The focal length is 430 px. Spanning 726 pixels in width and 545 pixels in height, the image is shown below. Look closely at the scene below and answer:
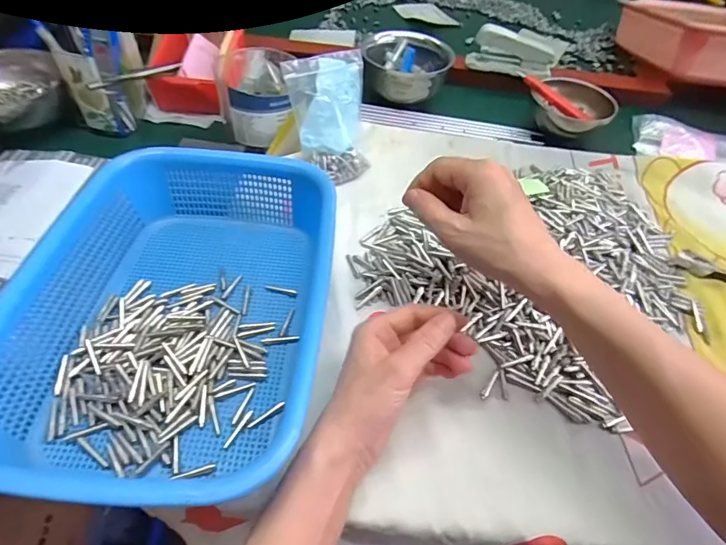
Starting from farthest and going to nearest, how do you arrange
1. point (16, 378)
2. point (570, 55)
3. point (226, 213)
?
point (570, 55) → point (226, 213) → point (16, 378)

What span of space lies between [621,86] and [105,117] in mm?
727

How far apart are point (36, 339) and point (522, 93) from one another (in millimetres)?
633

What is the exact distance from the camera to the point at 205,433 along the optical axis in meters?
0.300

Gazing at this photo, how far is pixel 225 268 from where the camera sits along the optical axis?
0.396 metres

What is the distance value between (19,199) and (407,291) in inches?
14.51

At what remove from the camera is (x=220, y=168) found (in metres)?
0.403

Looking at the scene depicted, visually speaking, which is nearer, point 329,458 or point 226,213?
point 329,458

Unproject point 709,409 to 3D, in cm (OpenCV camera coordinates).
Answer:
(18.1, 7.2, 22.6)

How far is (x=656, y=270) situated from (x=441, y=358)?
27.1 cm

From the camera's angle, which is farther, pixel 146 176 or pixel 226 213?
pixel 226 213

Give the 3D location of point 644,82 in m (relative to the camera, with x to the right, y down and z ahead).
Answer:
(0.448, -0.302, 0.689)

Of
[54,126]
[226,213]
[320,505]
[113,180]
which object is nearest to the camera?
[320,505]

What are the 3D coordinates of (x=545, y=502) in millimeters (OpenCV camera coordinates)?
(123, 155, 291)

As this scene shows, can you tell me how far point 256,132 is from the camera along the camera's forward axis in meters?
0.469

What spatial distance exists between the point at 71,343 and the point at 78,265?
0.060 m

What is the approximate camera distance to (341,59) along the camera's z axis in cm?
45.1

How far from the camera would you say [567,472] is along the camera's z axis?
0.992 ft

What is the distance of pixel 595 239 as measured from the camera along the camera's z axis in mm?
422

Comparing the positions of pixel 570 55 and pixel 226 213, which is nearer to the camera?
pixel 226 213

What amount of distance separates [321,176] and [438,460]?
0.245 m

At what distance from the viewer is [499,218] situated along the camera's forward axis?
0.261m

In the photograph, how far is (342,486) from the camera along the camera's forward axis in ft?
0.845
